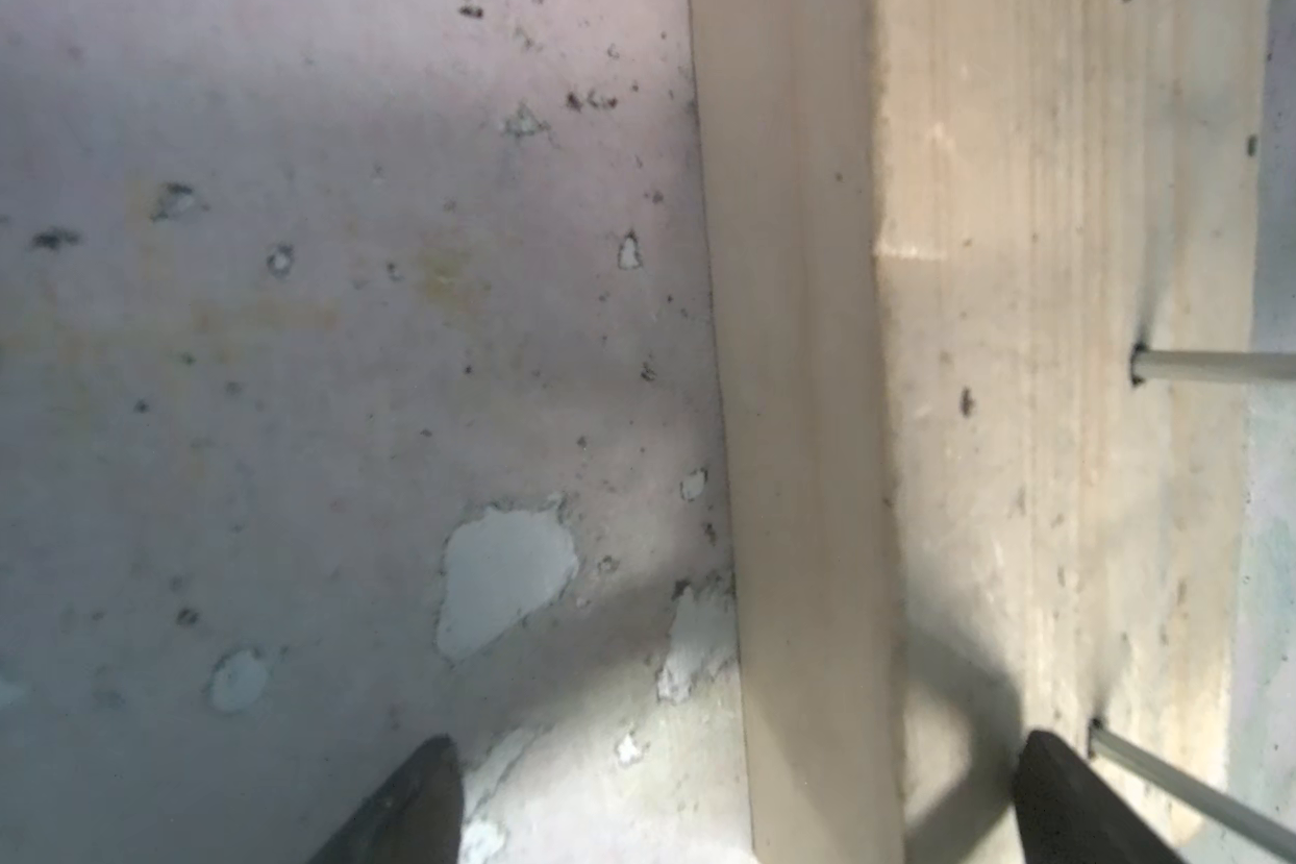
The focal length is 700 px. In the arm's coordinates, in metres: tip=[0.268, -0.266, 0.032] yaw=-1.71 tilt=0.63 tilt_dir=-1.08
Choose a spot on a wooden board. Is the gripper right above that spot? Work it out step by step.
Wooden board: at (982, 138)
Going straight down, the gripper lands at: (668, 670)
Error right in the image ≈ 0.024 m
Error up in the image ≈ 0.075 m
Image right, in the arm's axes = (cos(yaw), sin(yaw)) = (cos(-1.71), sin(-1.71)) = (-0.139, -0.990)
Image up, in the arm's axes = (-sin(yaw), cos(yaw)) = (0.990, -0.139)
Move = error right × image right + error up × image up = 0.024 × (-0.139, -0.990) + 0.075 × (0.990, -0.139) = (0.071, -0.034) m
Goal = tip + move = (0.268, -0.266) + (0.071, -0.034) = (0.339, -0.300) m
Distance to move = √(0.071² + (-0.034)²) = 0.079 m
Lined up (within 0.02 m)? 0.079 ≥ 0.02, so no
